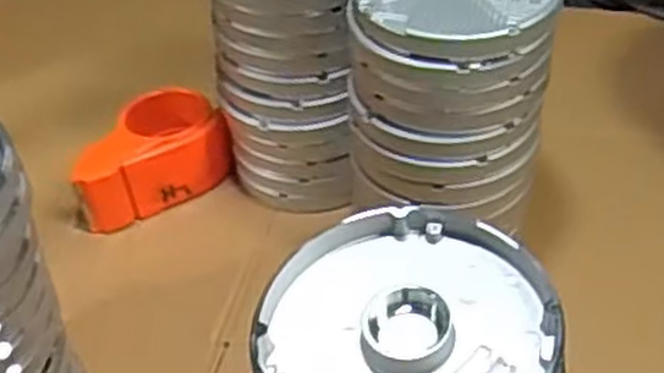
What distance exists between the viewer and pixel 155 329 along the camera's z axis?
2.271 ft

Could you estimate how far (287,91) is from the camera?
0.701m

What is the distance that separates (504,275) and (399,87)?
0.637 ft

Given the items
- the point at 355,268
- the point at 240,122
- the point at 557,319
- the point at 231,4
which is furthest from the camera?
the point at 240,122

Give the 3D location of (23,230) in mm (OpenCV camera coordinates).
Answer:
(-174, 25, 536)

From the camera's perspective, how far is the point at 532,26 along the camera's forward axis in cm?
54.7

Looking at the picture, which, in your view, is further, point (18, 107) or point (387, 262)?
point (18, 107)

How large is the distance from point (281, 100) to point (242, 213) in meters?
0.111

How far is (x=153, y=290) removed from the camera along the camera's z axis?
0.717 meters

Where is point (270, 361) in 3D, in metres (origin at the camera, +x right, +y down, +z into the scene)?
(-0.027, 0.079, 0.412)

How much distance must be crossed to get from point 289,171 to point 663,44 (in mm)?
392

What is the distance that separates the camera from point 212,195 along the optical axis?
77.8 centimetres

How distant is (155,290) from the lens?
0.717 meters

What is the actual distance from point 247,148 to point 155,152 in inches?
2.84

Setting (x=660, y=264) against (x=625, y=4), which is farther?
(x=625, y=4)

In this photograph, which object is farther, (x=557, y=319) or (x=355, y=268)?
(x=355, y=268)

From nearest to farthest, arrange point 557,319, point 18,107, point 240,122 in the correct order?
point 557,319
point 240,122
point 18,107

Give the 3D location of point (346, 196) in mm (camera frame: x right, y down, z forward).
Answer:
(12, 8, 738)

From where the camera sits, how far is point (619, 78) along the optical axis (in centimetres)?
82.6

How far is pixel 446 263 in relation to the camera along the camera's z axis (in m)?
0.444

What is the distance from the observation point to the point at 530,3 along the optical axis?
1.829 ft

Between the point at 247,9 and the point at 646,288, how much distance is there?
0.363 metres

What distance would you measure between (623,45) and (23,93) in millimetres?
632
